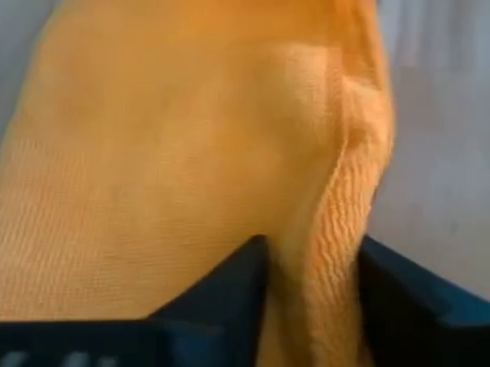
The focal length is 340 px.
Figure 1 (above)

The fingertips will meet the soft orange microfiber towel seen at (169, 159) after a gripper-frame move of 1.9 in left, 0.9 in up and 0.8 in forward.
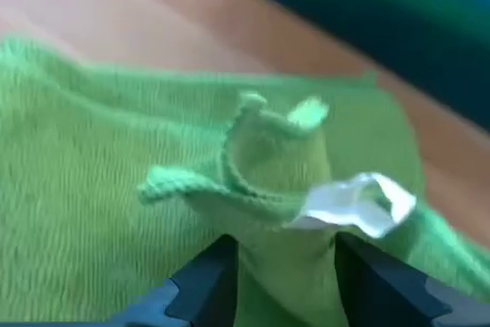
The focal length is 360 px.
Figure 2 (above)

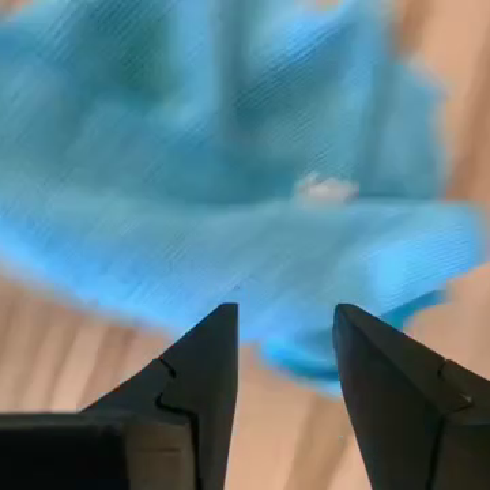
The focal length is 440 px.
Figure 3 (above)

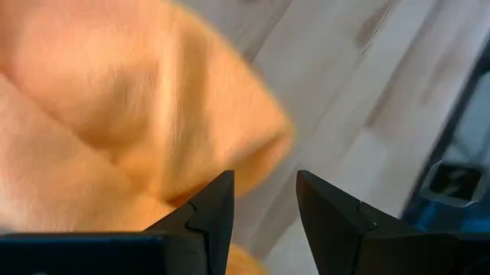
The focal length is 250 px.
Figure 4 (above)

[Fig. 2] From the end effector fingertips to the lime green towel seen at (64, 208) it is 3.1 in.
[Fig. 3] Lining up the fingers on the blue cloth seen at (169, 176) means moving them 1.7 in left and 0.9 in up.
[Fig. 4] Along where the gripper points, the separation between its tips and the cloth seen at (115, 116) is 2.0 in.
